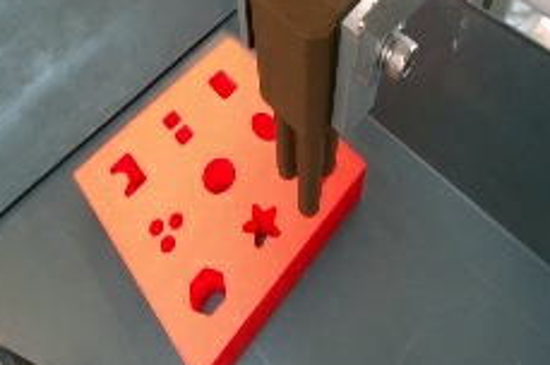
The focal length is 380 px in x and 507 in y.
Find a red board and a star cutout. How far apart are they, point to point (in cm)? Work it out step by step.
Red board: pixel (190, 195), depth ≈ 39.0 cm
Star cutout: pixel (262, 224), depth ≈ 39.1 cm
Offset in the image plane ≈ 7.8 cm
Depth offset = 39.1 − 39.0 = 0.1 cm
Distance = √(offset in the image plane² + depth offset²) = √(7.8² + 0.1²) = 7.8 cm
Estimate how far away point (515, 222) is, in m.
0.398
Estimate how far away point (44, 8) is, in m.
0.470
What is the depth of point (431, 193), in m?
0.435
